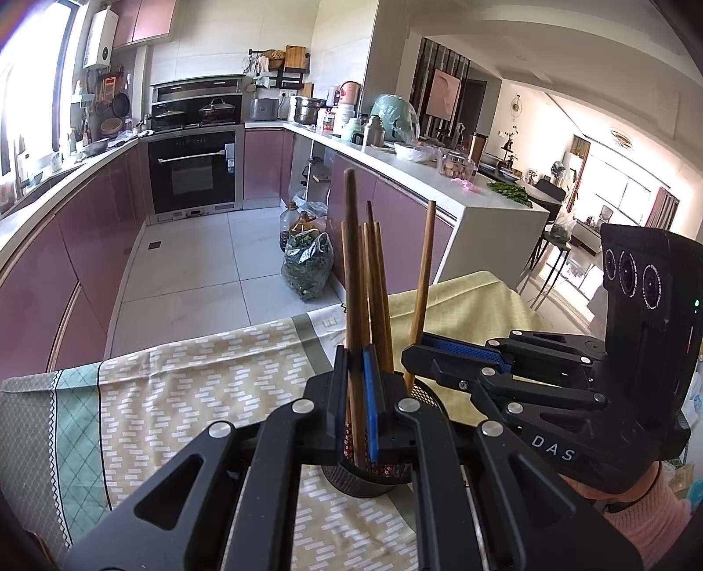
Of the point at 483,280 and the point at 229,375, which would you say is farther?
the point at 483,280

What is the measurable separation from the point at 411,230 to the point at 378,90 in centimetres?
125.6

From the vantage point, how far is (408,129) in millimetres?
1427

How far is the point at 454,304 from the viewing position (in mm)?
429

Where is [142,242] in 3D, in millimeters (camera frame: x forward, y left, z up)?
(1631, 1660, 328)

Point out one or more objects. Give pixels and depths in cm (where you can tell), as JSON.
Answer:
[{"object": "patterned cloth", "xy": [185, 395], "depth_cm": 23.2}, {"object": "chopstick", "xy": [424, 272]}, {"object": "oven", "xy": [193, 171], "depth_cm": 179.3}, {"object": "dark mesh utensil holder", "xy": [358, 481]}]

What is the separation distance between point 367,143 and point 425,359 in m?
1.30

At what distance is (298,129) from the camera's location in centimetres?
158.8

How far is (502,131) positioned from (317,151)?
3902 millimetres

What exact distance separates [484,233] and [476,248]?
5.2 centimetres

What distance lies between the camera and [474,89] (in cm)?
311.0

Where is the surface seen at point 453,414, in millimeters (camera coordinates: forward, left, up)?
(272, -115, -150)

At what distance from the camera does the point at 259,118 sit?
1.89m

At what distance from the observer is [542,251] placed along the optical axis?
2.12m

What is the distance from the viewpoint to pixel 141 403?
0.671 ft

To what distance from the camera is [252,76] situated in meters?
1.85

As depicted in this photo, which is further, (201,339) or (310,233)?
(310,233)

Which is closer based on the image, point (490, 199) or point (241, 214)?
point (490, 199)
